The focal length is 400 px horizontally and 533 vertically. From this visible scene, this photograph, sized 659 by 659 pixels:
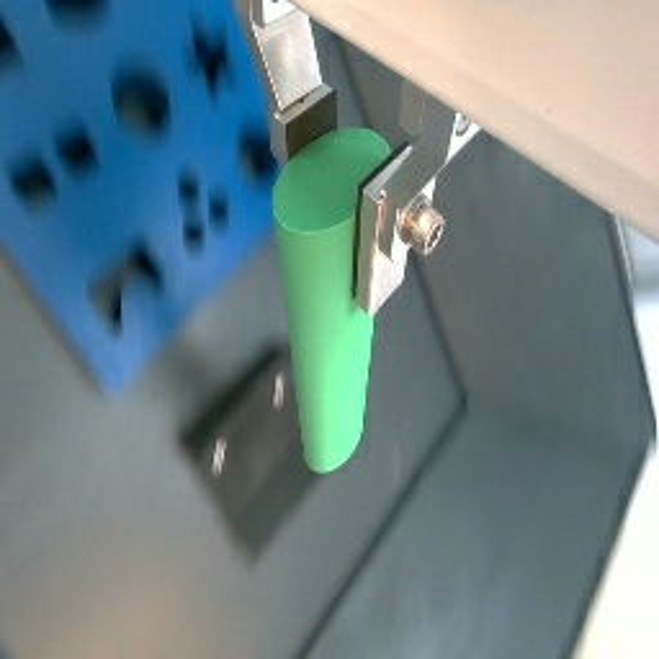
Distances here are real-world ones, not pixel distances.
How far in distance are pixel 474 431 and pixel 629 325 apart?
21.0 cm

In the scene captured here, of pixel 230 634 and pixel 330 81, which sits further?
pixel 330 81

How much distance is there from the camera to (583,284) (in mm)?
483

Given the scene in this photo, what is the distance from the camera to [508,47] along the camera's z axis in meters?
0.07

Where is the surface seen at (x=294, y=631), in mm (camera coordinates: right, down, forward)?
(-29, 243, 427)

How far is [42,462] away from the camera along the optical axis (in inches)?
12.23

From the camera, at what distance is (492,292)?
0.51m

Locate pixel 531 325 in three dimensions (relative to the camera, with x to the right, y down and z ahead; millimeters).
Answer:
(269, -3, 512)

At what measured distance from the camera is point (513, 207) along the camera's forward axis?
473 millimetres

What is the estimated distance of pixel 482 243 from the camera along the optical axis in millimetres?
493

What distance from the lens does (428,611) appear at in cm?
44.6

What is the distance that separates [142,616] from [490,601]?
0.37 meters

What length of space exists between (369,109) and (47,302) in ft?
1.20

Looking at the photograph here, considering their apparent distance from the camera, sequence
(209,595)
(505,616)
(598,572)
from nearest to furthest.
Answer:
(209,595)
(505,616)
(598,572)

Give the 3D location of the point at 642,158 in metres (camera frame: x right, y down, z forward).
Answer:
(0.049, -0.020, 0.061)

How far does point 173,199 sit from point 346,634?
375 mm

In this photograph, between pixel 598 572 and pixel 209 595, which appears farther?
pixel 598 572

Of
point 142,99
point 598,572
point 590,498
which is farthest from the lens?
point 590,498

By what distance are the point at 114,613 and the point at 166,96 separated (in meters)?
0.33

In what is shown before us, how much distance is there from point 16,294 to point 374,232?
0.31 metres

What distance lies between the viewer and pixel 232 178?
1.127ft

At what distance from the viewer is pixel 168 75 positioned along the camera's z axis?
31.6 centimetres

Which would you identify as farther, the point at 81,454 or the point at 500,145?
the point at 500,145
